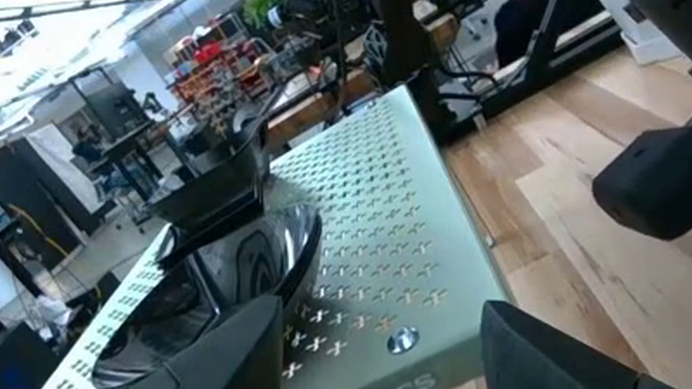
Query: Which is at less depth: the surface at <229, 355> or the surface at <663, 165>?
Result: surface at <229, 355>
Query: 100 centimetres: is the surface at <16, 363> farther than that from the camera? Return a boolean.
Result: true
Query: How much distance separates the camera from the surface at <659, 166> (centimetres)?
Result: 21.9
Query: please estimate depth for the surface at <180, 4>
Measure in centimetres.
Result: 454.9
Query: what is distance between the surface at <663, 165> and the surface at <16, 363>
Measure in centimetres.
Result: 362.0
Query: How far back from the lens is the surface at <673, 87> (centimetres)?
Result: 51.7
